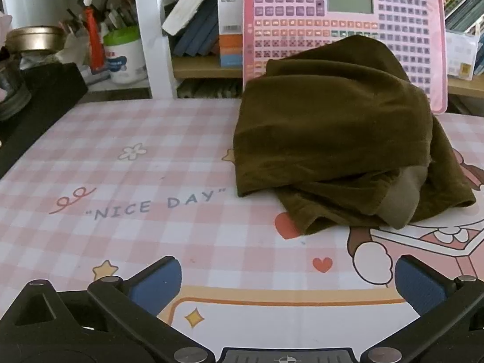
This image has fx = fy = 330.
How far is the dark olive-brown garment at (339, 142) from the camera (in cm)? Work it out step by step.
True size: about 20.7 cm
Edges: (235, 175), (433, 114)
Size in the image = sqrt((433 - 235)^2 + (175 - 114)^2) = 207 px
Distance from the camera = focal length * true size / size in the image = 330 * 20.7 / 207 = 33.0 cm
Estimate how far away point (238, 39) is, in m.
0.481
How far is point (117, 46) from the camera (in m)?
0.524
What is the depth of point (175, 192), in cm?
34.1
